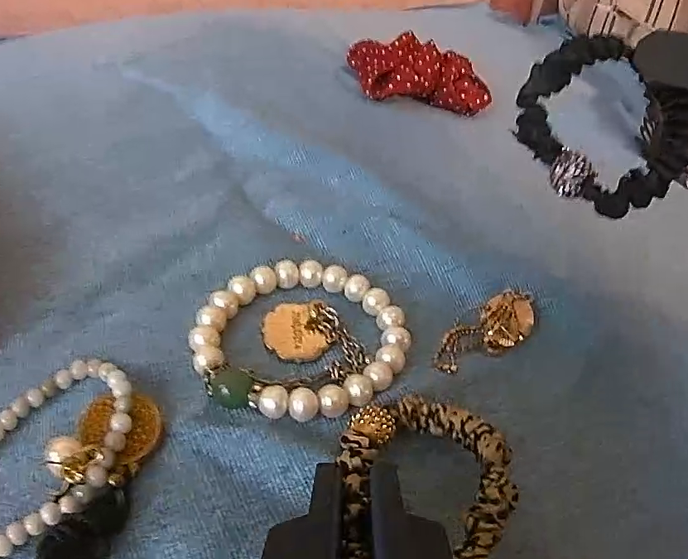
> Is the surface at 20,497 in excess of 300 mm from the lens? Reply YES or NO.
NO
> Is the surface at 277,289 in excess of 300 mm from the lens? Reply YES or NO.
NO
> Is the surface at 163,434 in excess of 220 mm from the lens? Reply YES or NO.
NO
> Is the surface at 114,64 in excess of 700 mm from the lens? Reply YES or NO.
NO
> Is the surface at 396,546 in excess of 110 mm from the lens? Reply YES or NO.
NO
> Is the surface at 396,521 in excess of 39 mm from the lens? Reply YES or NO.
YES
